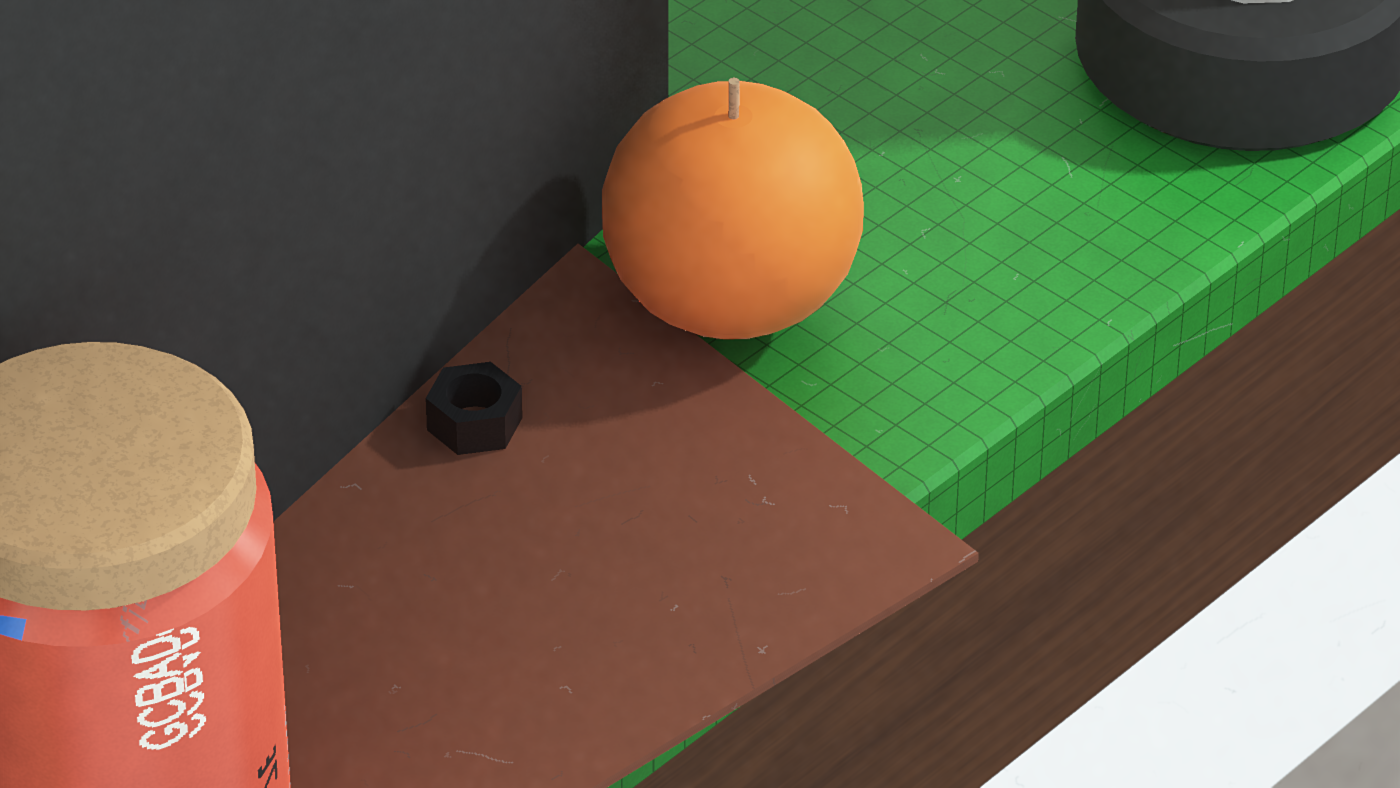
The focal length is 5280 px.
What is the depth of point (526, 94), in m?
1.208
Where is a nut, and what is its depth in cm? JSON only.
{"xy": [474, 393], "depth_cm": 121.2}
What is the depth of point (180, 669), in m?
1.026
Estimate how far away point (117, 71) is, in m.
1.059
